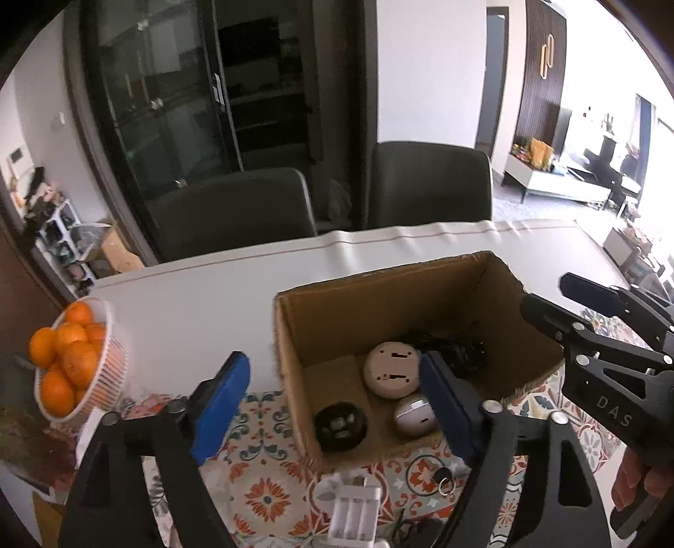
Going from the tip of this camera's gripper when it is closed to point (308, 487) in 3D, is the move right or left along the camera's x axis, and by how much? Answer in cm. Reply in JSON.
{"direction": "left", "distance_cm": 2.9}

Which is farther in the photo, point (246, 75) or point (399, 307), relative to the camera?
point (246, 75)

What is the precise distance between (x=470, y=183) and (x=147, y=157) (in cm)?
154.6

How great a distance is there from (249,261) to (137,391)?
0.312 metres

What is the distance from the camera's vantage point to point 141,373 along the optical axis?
321 mm

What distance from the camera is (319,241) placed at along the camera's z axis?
0.500m

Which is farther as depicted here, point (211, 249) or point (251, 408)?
point (211, 249)

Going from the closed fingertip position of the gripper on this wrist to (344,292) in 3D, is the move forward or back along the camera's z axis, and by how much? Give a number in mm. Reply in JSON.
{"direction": "forward", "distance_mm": 103}

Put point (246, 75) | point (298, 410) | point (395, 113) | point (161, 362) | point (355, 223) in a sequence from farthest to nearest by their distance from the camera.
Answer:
1. point (246, 75)
2. point (355, 223)
3. point (395, 113)
4. point (161, 362)
5. point (298, 410)

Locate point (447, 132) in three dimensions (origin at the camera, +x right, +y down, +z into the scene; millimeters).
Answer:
(611, -836, 1125)

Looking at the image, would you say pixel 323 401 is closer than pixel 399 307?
No

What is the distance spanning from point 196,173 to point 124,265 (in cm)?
76.1

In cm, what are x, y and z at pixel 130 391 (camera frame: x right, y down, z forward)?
(-27.9, 14.3, 25.1)

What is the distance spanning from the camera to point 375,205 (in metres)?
0.677

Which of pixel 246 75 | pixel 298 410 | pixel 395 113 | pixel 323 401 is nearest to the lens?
pixel 298 410

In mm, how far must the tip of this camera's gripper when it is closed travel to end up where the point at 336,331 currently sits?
147

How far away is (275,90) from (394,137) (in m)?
2.049

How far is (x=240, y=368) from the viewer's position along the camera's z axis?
10.3 centimetres

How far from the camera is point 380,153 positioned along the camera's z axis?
60.5 cm

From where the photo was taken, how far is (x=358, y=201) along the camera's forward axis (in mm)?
1607

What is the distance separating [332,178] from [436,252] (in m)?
1.217

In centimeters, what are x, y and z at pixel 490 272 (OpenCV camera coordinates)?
(17.5, -1.6, 25.3)

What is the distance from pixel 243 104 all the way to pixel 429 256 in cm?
296.2

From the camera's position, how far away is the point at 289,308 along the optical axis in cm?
23.5

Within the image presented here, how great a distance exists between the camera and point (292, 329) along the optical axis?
258mm

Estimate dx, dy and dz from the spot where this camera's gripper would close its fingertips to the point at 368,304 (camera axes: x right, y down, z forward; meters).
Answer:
(0.034, -0.017, 0.124)

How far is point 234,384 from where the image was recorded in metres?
0.096
